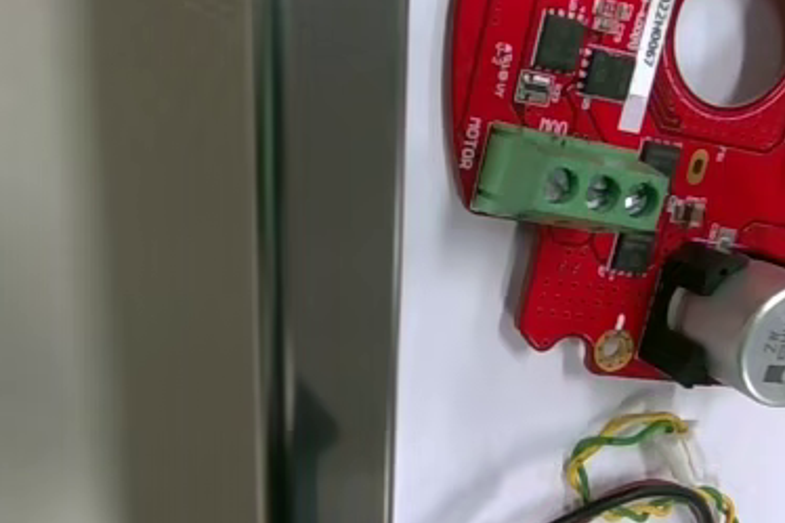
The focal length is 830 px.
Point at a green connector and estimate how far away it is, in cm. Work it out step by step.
Position in the image: (515, 173)
Edge pixels: (565, 223), (581, 140)
Size in the image = √((581 - 565)² + (223 - 140)²) = 85 px
Actual size ≈ 1.2 cm
Distance from the camera = focal length × actual size / size in the image = 830 × 1.2 / 85 = 11.7 cm
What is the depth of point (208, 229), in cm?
10.9
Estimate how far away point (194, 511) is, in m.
0.121
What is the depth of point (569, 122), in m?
0.124
